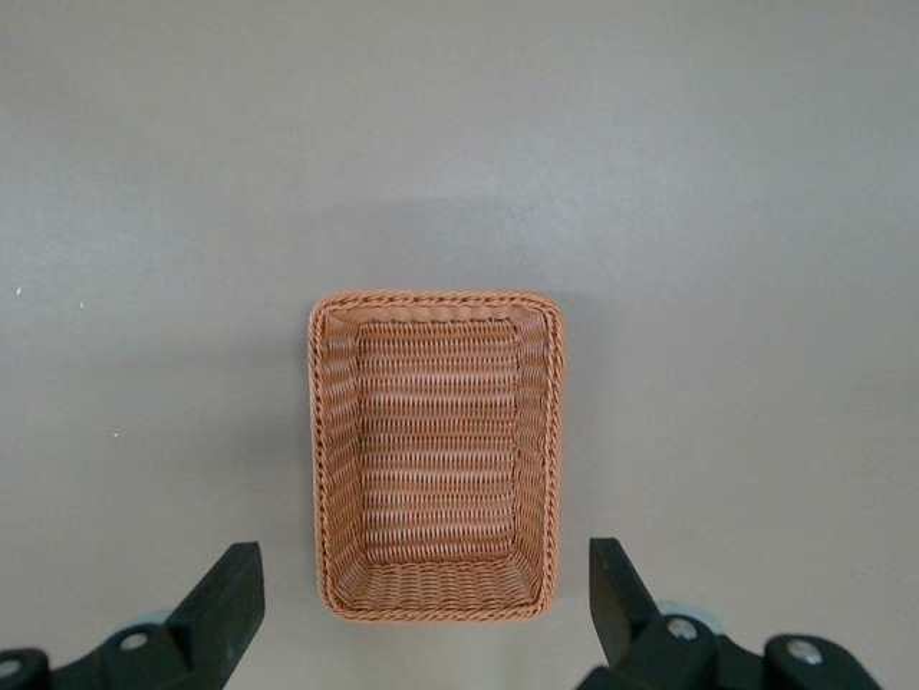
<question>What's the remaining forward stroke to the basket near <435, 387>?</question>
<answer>Roughly 16.9 in ahead of the tips.</answer>
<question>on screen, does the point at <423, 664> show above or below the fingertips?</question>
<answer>The point at <423, 664> appears below the fingertips in the image.</answer>
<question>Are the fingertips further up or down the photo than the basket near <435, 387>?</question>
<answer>The fingertips are further down in the photo.</answer>
